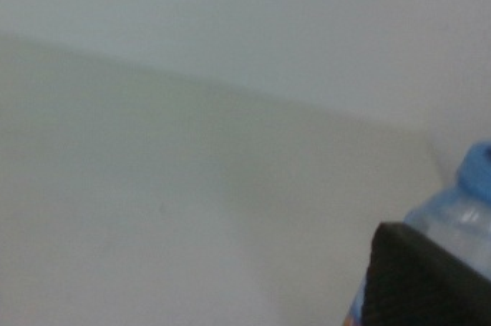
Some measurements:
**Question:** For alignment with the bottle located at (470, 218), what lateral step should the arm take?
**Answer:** Maybe 12.2 cm to the right.

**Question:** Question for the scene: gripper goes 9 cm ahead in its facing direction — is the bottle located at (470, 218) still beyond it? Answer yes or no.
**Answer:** Yes

